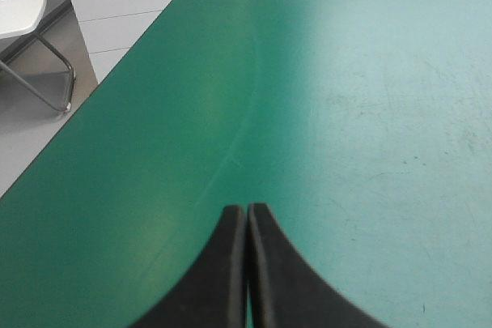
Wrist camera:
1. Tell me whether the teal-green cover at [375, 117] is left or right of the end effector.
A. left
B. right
B
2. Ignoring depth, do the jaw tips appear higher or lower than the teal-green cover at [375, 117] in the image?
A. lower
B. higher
A
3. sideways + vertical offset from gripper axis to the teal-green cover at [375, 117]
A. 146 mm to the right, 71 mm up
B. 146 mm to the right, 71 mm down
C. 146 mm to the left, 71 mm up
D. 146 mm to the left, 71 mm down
B
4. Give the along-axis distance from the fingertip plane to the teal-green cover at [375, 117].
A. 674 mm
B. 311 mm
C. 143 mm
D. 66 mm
B
